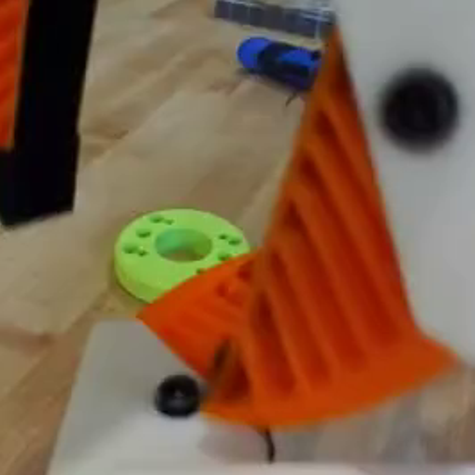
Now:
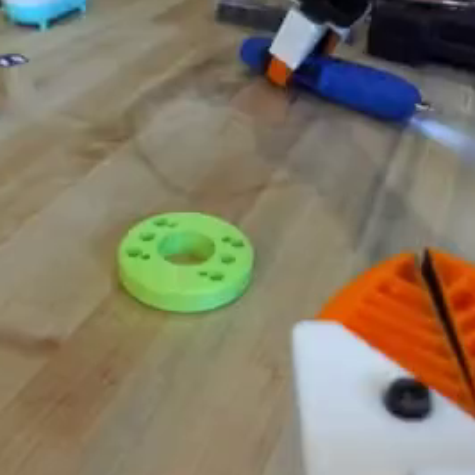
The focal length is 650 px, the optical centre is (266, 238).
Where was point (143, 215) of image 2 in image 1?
[140, 211]
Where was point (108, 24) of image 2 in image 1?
[105, 19]
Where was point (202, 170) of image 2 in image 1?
[199, 167]
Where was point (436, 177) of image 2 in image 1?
hidden
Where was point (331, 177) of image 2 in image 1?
hidden
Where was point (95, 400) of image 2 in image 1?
hidden
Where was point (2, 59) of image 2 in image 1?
out of view
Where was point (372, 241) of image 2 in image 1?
hidden
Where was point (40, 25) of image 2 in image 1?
hidden
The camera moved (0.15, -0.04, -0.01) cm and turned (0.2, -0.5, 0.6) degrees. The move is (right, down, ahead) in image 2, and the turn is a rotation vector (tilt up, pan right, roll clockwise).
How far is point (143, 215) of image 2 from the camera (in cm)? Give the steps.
In image 1: (140, 211)
Lens distortion: small
Without the rotation = (140, 211) rotated by (-0.2, 0.5, -0.6) degrees = (146, 215)
Shift in x = 146 - 143 = 3 px, too small to triangulate
Depth ≈ 48.8 cm
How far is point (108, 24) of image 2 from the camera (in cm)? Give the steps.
In image 1: (105, 19)
Lens distortion: small
Without the rotation = (105, 19) rotated by (-0.2, 0.5, -0.6) degrees = (109, 24)
Shift in x = 109 - 108 = 1 px, too small to triangulate
Depth ≈ 81.7 cm
